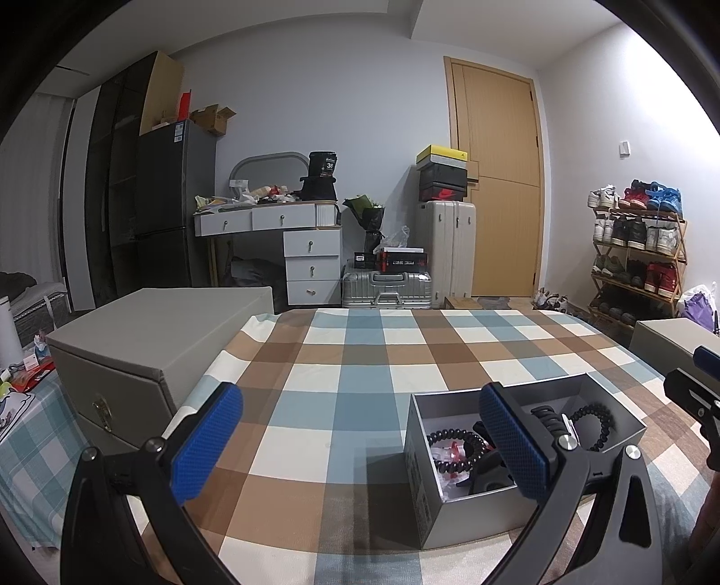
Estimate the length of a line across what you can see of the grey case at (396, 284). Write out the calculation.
Real span ~ 46.7 cm
Edge pixels: (342, 284), (431, 285)
Span in the image = sqrt((431 - 342)**2 + (285 - 284)**2) = 89 px
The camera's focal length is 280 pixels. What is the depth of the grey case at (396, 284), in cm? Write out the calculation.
Distance = focal length * real span / span in the image = 280 * 46.7 / 89 = 146.9 cm
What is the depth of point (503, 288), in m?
2.188
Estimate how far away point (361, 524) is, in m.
0.145
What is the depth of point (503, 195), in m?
1.938
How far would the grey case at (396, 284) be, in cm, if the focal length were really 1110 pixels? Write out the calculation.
Distance = focal length * real span / span in the image = 1110 * 46.7 / 89 = 582.4 cm
